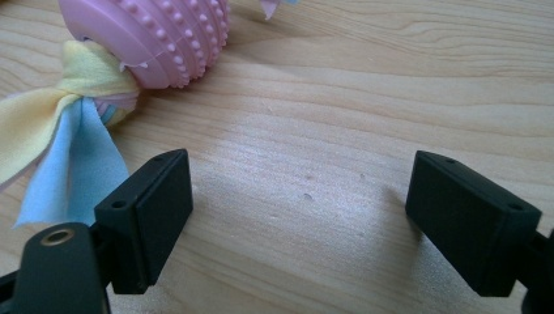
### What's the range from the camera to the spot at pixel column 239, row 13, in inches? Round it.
It's roughly 6 in from the lens.

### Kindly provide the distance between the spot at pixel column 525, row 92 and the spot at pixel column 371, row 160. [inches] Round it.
3 in

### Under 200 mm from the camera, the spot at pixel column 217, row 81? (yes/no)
yes

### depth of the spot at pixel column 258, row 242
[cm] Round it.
Its depth is about 10 cm.

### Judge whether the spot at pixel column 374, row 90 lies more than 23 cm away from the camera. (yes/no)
no

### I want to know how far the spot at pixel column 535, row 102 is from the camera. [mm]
It's 122 mm away.

